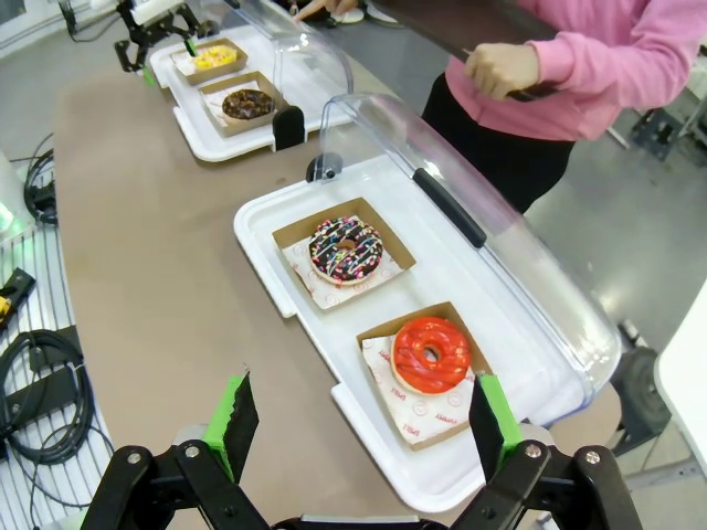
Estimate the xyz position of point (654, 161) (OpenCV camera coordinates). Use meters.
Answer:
(2.463, -0.921, 2.532)

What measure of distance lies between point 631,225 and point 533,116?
1998mm

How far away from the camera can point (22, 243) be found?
0.64 m

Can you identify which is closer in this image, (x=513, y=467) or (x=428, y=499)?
(x=513, y=467)

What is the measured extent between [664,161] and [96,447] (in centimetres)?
389.3

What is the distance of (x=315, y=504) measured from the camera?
0.37 metres

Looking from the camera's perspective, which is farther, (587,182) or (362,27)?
(362,27)

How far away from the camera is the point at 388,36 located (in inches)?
109.91

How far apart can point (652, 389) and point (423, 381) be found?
1130 mm

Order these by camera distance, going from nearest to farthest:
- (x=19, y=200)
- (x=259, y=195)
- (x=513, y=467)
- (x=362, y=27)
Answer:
(x=513, y=467), (x=259, y=195), (x=19, y=200), (x=362, y=27)

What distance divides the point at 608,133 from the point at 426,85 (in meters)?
1.53

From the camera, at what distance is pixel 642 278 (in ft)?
5.99

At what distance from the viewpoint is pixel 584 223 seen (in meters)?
1.98

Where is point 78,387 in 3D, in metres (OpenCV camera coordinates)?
(-0.436, 0.179, 0.510)

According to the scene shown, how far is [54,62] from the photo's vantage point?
2.10 m

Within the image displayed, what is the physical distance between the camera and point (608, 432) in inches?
17.61

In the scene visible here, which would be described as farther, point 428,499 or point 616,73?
point 616,73

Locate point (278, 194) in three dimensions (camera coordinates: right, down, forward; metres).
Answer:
(-0.106, -0.111, 0.547)

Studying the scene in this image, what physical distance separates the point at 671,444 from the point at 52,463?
2.12m

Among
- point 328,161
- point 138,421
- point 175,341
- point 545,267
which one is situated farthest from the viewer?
point 328,161

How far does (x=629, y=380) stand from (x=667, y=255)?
1496mm

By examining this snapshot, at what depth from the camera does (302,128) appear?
0.63m

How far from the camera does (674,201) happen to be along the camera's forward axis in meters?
2.30
